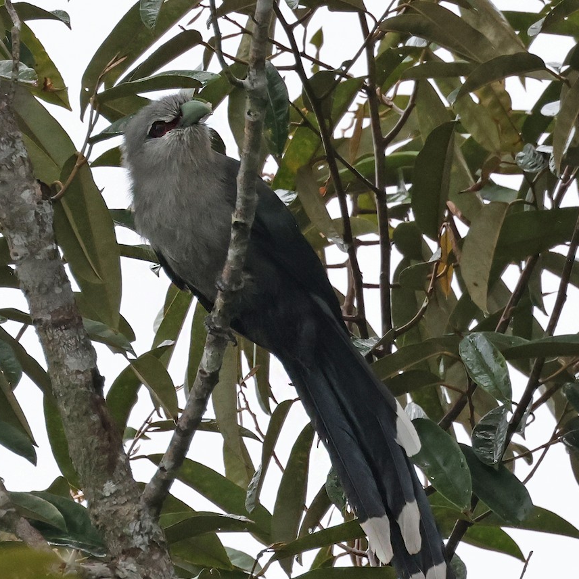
For the perched bird versus the green leaf at (570, 348), the deeper object is the perched bird.
